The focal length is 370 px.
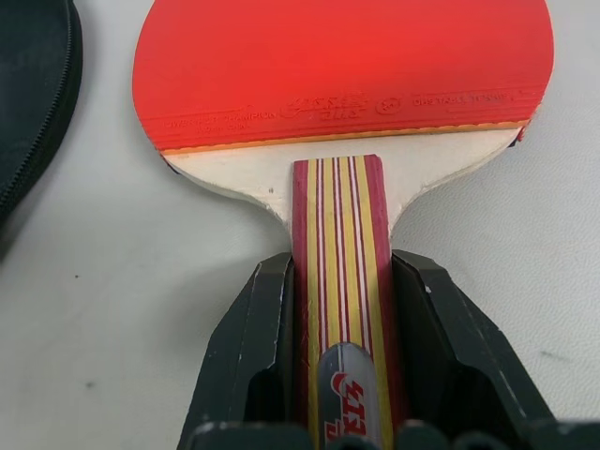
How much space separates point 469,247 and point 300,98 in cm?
6.9

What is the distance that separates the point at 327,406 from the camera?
2.86 inches

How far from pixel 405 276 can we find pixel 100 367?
8.8 cm

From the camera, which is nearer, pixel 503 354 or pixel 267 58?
pixel 503 354

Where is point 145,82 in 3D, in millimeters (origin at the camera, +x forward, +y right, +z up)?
(124, -50, 48)

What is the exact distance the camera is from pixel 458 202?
118 millimetres

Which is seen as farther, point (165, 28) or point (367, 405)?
point (165, 28)

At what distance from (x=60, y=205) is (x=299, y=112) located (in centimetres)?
8.9

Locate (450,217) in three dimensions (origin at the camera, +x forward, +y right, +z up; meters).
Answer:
(0.116, 0.049, 0.002)

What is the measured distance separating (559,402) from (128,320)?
117mm

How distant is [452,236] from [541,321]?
3.2 centimetres

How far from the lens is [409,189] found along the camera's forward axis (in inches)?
3.93

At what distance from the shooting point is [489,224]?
0.113 m

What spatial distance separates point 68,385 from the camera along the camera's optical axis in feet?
0.337

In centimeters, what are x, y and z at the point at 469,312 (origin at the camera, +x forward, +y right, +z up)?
(6.6, 3.1, -1.6)

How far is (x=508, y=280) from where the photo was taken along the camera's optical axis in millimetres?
105

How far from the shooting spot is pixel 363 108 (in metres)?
0.112

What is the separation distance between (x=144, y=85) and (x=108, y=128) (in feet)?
0.098

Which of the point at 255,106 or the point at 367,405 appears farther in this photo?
the point at 255,106

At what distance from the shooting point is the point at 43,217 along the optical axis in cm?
12.7

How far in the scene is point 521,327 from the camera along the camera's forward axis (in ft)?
0.324
